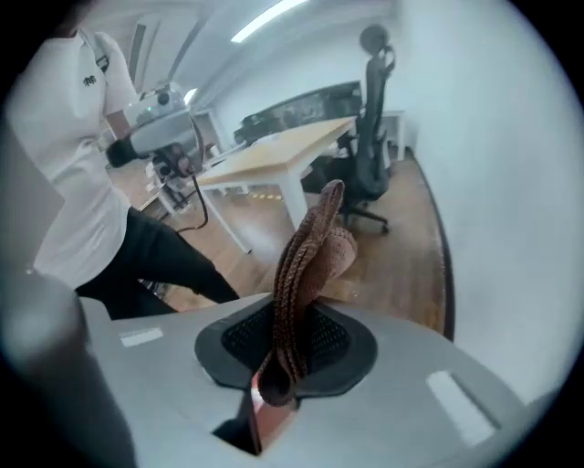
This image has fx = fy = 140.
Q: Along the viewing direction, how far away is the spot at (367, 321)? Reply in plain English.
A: The distance from the camera to the spot at (367, 321) is 60mm.
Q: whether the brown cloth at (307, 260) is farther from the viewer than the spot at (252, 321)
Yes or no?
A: Yes.
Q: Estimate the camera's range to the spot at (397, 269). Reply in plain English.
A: Relative to the camera, the spot at (397, 269) sits at a depth of 674mm.
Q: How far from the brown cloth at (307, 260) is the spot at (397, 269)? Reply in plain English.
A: The real-world distance between the spot at (397, 269) and the brown cloth at (307, 260) is approximately 859mm.
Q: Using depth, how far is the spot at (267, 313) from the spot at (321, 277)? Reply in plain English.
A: As the crow flies, the spot at (267, 313) to the spot at (321, 277) is 45mm.
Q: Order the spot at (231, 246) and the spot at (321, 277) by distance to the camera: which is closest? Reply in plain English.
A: In the comparison between the spot at (231, 246) and the spot at (321, 277), the closer to the camera is the spot at (321, 277).
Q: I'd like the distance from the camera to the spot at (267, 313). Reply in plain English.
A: The distance between the lens and the spot at (267, 313) is 85mm.
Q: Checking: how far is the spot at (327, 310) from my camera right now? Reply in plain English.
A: In this image, the depth of the spot at (327, 310) is roughly 77mm.
